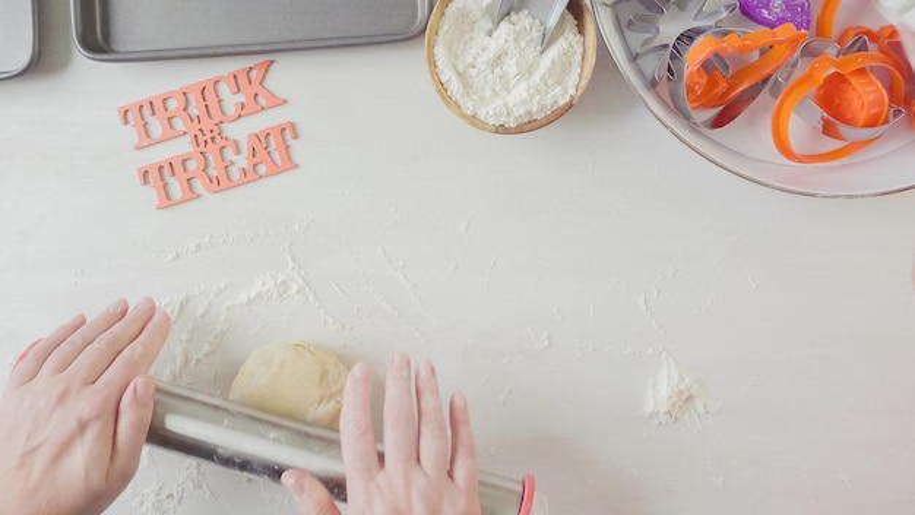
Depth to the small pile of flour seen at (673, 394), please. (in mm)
approx. 889 millimetres
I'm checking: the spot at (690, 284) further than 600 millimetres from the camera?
yes
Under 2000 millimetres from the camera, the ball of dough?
yes
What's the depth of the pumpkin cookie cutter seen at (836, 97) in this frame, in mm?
approx. 863 millimetres
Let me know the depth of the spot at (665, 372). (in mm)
approx. 898 millimetres
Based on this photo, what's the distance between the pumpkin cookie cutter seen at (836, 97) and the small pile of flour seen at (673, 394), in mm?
approx. 232 millimetres
